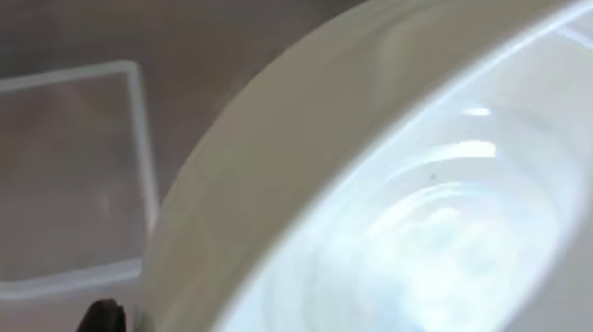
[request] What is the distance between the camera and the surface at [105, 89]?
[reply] 23.0 cm.
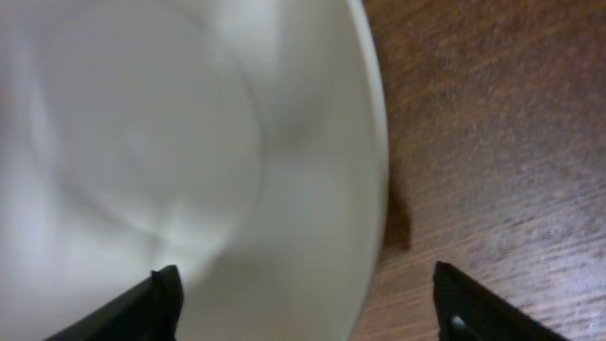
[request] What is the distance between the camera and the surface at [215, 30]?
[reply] 11.2 cm.
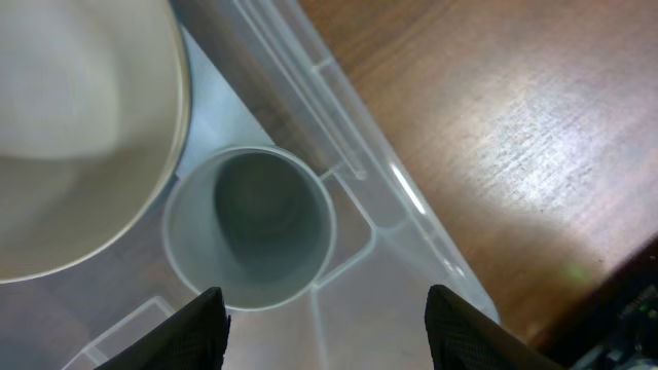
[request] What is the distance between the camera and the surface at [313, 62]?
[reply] 12.1 cm.
